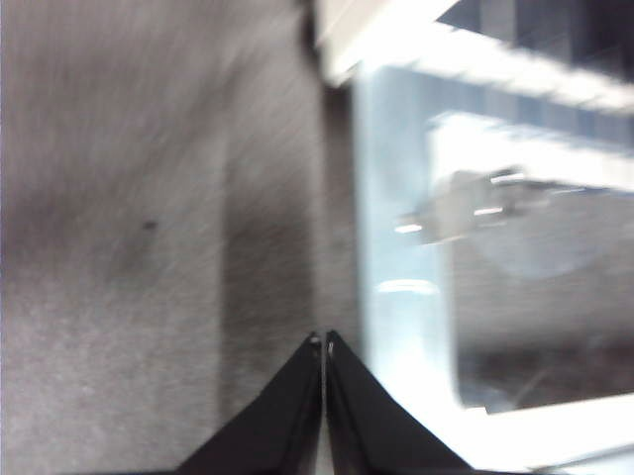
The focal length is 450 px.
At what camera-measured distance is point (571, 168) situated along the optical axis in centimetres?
24.1

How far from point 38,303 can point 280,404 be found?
0.100m

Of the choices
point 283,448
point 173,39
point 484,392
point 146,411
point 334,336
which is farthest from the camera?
point 484,392

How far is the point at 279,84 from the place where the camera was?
18.4 cm

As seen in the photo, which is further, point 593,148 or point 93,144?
point 593,148

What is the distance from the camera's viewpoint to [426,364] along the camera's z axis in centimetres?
18.9

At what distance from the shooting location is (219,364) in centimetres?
16.0

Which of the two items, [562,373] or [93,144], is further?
[562,373]

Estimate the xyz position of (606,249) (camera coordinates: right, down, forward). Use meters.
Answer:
(0.155, 0.006, 0.248)

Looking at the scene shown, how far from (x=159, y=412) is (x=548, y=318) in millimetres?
183

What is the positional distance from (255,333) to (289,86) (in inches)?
3.95

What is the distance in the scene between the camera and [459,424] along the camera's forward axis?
19.3 centimetres

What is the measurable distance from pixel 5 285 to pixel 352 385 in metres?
0.116

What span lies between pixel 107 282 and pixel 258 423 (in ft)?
0.310

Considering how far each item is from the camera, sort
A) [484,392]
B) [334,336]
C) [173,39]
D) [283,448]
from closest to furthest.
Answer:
1. [283,448]
2. [334,336]
3. [173,39]
4. [484,392]

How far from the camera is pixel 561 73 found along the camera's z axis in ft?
0.791

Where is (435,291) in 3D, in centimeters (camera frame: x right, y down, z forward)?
(4.8, 2.3, 19.6)

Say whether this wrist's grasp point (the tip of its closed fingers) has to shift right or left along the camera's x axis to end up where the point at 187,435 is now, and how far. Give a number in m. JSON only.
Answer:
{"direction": "left", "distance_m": 0.047}

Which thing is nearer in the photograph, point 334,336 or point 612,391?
point 334,336

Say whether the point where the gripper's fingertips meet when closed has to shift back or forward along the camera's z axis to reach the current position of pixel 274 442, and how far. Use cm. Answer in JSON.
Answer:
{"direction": "back", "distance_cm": 5.0}

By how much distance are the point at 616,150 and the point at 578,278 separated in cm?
8.0

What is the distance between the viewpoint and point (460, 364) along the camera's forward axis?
20.1 cm

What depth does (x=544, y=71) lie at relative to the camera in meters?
0.237

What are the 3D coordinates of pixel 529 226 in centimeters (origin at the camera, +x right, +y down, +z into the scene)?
(10.3, -0.6, 22.8)

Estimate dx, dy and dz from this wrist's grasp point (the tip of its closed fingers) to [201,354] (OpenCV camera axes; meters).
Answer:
(-0.044, 0.011, 0.035)

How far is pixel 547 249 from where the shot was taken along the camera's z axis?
23.1 cm

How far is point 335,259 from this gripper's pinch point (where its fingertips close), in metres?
0.064
